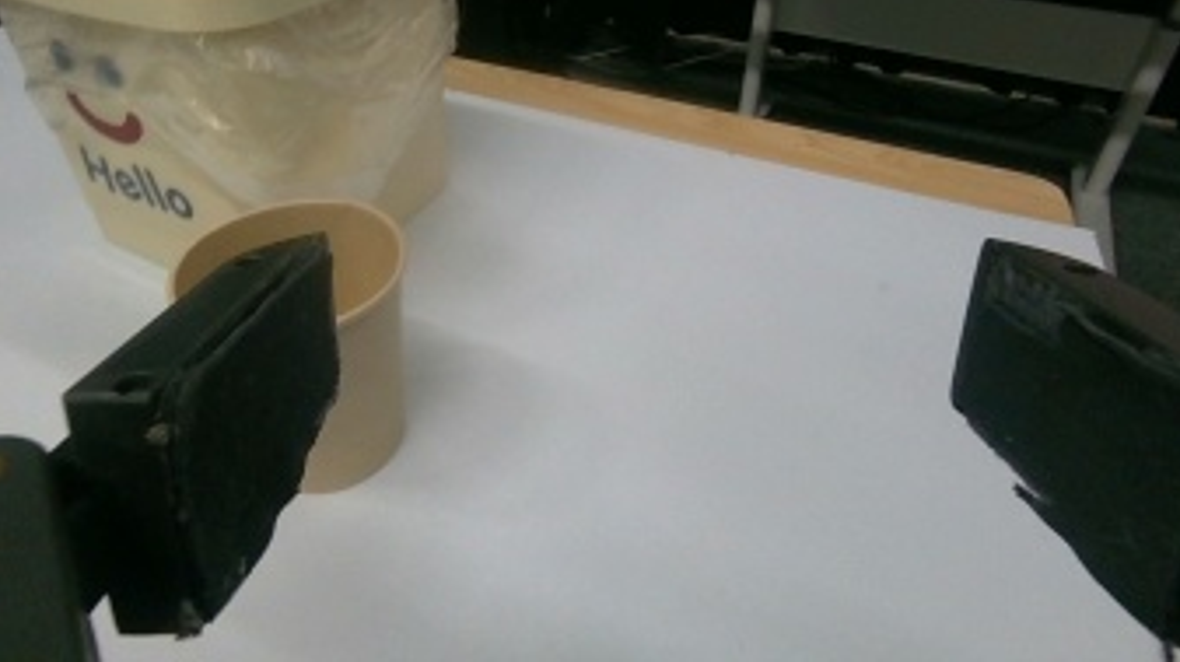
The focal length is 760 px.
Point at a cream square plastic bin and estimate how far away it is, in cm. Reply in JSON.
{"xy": [222, 1], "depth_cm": 26.3}
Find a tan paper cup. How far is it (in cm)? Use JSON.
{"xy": [362, 432], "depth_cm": 25.7}
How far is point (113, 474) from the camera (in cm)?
6.0
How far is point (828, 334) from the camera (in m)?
0.342
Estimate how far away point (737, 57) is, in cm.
208.1
